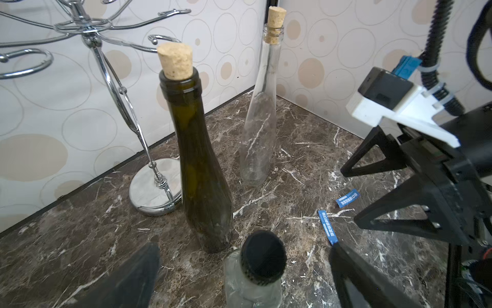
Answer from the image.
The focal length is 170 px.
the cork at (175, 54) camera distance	4 inches
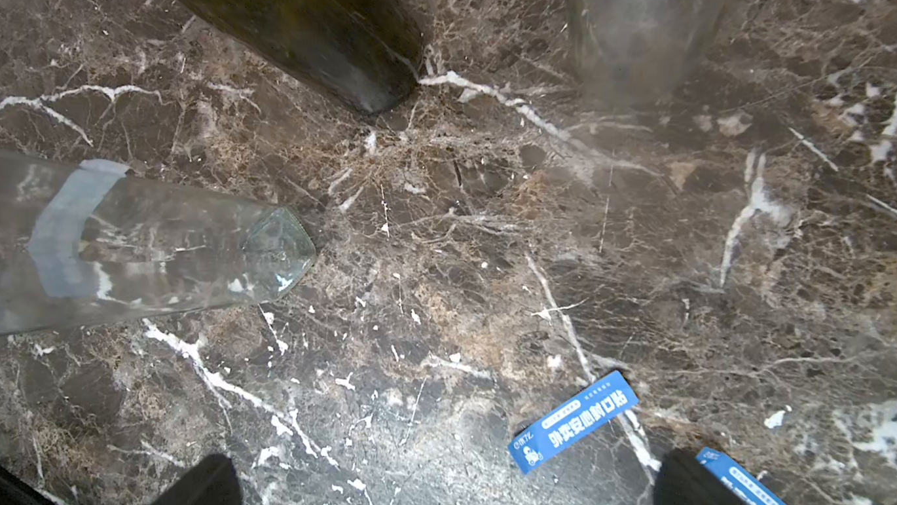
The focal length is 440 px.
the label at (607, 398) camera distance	10 inches
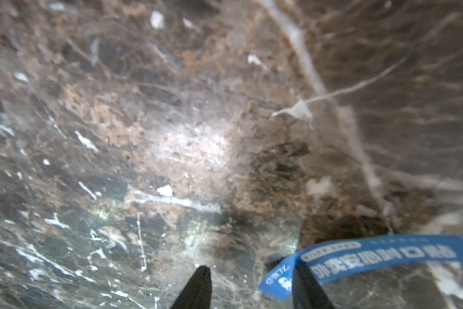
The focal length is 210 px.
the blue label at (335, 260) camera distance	3 inches
